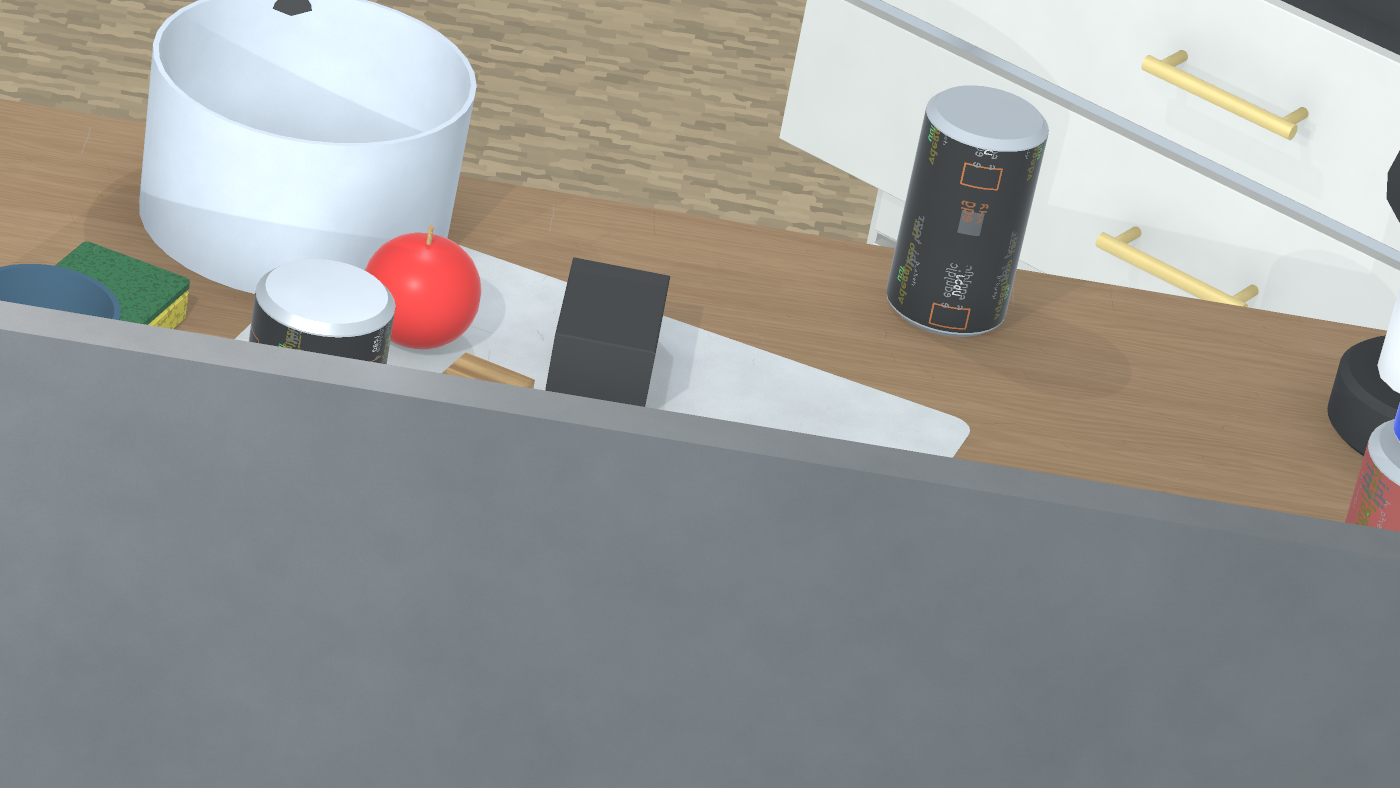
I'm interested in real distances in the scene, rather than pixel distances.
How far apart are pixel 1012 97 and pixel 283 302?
1.592ft

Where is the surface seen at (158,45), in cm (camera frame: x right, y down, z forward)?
(-28.2, -18.1, 241.3)

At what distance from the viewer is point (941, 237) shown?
2453mm

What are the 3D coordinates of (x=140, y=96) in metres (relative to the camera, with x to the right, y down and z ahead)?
(-0.483, -0.257, 4.004)

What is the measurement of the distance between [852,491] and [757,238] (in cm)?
80.5

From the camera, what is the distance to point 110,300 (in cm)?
216.5

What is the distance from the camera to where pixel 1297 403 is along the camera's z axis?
2487 millimetres

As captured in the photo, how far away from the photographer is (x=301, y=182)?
2364 millimetres

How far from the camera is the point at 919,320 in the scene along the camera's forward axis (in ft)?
8.140

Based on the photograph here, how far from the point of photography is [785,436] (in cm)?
175.3

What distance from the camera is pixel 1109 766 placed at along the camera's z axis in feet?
5.928

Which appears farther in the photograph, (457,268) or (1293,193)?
(1293,193)

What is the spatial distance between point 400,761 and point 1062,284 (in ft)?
2.711

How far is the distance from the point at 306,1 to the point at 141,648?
761 millimetres

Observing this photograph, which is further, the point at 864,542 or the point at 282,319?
the point at 282,319

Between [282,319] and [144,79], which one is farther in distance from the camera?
[144,79]

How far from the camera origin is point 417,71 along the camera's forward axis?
249.3 cm
